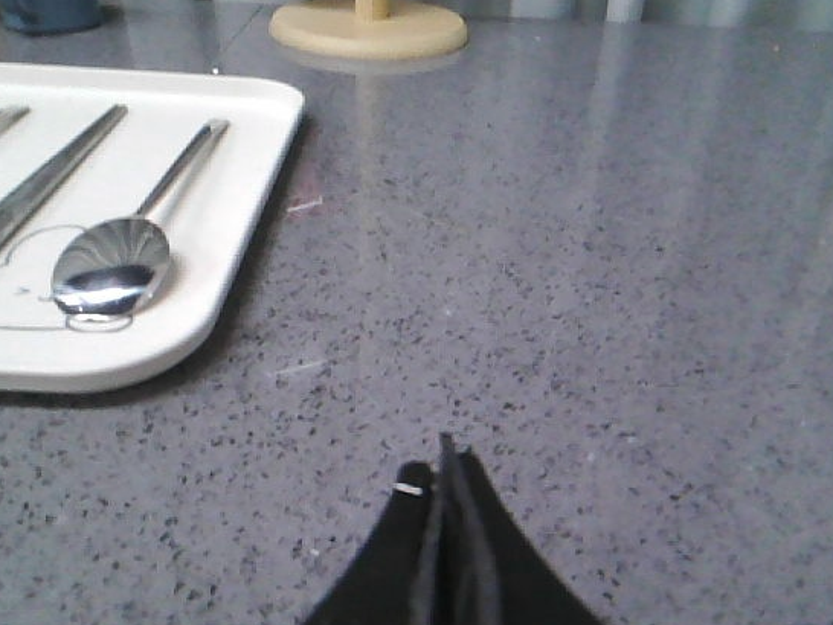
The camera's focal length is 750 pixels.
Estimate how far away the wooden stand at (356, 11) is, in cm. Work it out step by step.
Actual size ≈ 13.5 cm
Edge pixels: (276, 11), (450, 11)
Size in pixels = 450 - 276 = 174 px
Distance from the camera = focal length * actual size / size in pixels = 750 * 13.5 / 174 = 58.2 cm
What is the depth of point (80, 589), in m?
0.164
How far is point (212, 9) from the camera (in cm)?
61.5
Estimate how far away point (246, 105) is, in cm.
41.5
